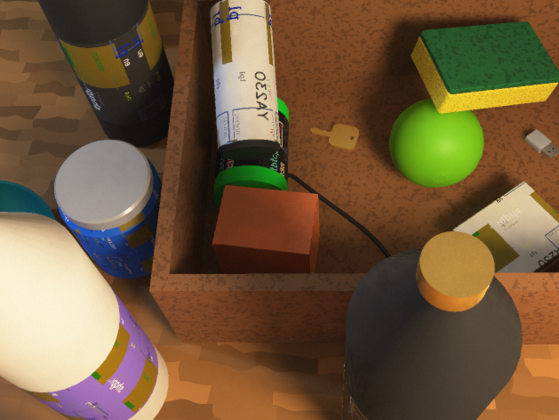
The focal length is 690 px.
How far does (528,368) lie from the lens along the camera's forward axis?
0.571m

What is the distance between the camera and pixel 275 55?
696 millimetres

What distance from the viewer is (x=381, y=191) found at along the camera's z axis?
656 mm

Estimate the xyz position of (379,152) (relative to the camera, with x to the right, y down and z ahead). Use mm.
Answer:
(98, -56, 678)

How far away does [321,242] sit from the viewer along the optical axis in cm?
63.5

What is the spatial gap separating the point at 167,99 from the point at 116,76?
7.6 cm

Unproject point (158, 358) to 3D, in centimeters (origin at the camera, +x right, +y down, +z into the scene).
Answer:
(-9.9, 12.2, 56.0)

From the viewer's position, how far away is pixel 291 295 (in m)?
0.498

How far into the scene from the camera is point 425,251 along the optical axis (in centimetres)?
28.9

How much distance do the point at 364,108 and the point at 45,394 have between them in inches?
16.63

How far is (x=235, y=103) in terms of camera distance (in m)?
0.559

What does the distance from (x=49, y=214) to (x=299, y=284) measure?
0.270 meters

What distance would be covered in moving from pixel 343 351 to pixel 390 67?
299 millimetres

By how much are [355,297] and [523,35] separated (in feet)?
1.213

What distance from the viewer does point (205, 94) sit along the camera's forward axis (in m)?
0.666

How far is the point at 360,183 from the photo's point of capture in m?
0.662

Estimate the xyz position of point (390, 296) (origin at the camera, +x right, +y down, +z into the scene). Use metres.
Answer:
(0.052, 0.041, 0.324)

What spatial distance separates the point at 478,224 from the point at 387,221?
8.3 centimetres
